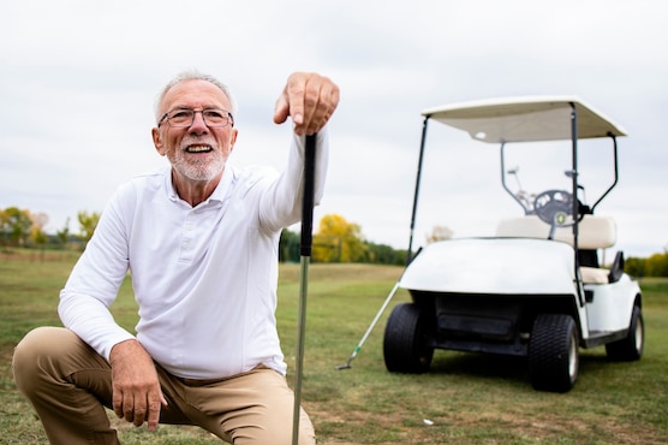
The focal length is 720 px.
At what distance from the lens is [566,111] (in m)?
6.07

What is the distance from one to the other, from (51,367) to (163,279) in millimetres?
429

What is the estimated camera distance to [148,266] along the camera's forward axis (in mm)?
2355

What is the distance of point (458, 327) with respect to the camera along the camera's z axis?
5484mm

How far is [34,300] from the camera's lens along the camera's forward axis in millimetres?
10265

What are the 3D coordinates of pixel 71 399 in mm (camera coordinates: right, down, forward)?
(-829, 560, 2288)

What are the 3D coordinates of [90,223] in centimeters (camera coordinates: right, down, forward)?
(-1015, 2, 3017)

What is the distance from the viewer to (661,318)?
12.8 m

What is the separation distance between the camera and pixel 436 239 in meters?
6.64

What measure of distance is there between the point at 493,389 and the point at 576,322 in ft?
2.87

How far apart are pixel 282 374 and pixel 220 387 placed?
0.24m

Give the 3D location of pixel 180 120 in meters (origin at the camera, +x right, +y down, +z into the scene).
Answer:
(-0.50, -0.33, 2.35)

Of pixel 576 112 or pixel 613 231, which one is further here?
pixel 613 231

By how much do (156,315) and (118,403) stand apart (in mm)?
351

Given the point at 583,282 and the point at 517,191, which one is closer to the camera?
the point at 583,282

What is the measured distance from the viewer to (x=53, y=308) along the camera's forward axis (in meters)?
9.16

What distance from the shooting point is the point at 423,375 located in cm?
567

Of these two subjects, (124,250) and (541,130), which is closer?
(124,250)

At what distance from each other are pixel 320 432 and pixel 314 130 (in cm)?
235

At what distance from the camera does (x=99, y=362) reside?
7.58 ft

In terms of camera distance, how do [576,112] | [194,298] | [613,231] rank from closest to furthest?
[194,298] → [576,112] → [613,231]

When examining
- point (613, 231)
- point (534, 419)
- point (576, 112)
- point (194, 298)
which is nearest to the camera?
point (194, 298)

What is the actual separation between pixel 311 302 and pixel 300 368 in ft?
35.5
